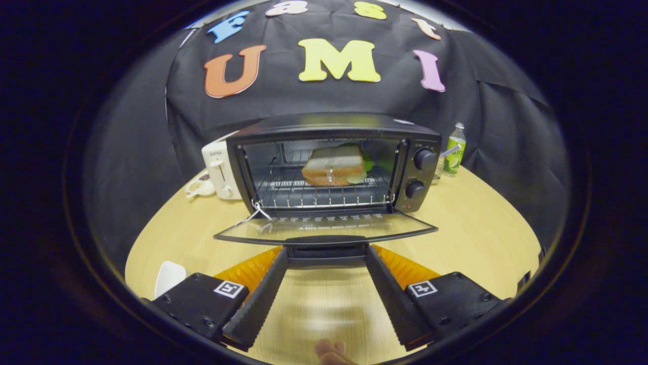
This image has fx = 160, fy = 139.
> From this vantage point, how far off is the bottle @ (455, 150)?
~37.1cm
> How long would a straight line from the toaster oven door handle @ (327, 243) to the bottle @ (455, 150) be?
~48.7cm
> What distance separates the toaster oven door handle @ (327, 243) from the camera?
~13.8cm
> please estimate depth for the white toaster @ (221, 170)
~31.2cm
